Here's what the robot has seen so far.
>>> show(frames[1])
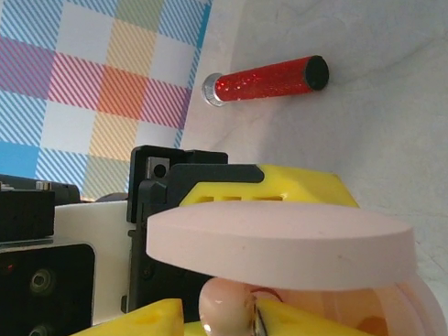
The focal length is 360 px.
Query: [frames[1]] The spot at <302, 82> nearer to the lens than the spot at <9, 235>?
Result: No
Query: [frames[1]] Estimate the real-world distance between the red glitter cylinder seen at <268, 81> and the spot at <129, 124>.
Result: 37 cm
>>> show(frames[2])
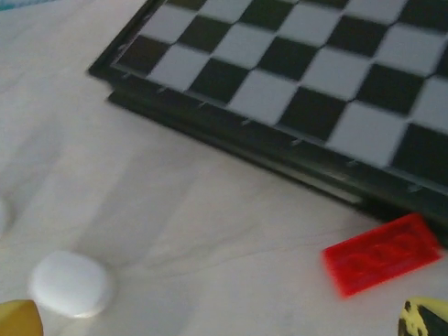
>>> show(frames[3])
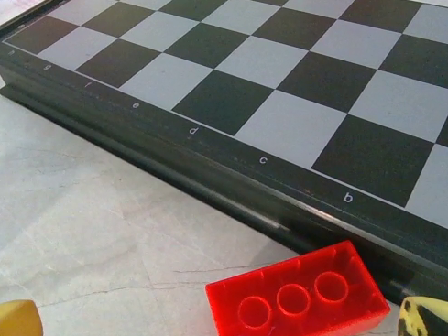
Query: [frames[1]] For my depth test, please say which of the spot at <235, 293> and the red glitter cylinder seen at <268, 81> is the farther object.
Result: The red glitter cylinder seen at <268, 81>
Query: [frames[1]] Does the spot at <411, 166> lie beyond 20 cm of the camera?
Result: Yes
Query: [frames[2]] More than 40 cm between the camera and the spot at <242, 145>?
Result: No
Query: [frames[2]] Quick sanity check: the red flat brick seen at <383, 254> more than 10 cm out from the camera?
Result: Yes
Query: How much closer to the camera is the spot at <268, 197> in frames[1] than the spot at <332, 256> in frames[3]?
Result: 4 cm
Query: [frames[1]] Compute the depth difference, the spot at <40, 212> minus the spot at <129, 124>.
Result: -60 cm
